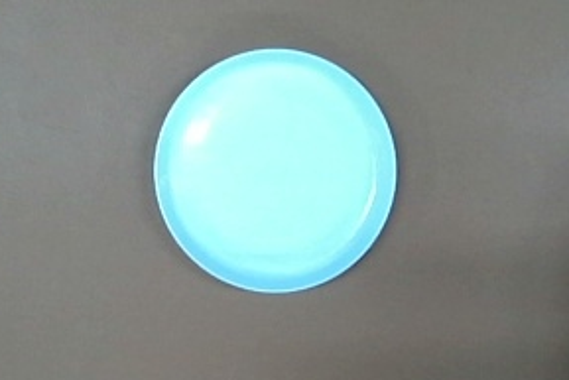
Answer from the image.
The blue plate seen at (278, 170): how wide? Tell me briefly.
I'd put it at 7.4 in.
